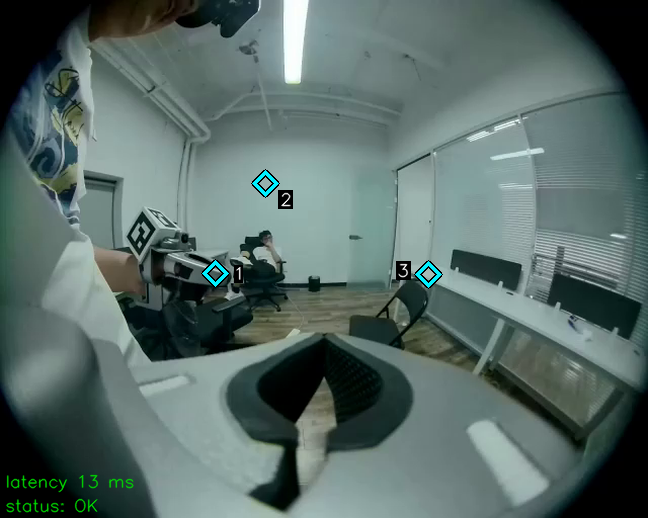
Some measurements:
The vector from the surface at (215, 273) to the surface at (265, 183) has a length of 8.9 feet.
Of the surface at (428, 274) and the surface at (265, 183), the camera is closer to the surface at (428, 274).
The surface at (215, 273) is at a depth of 0.7 feet.
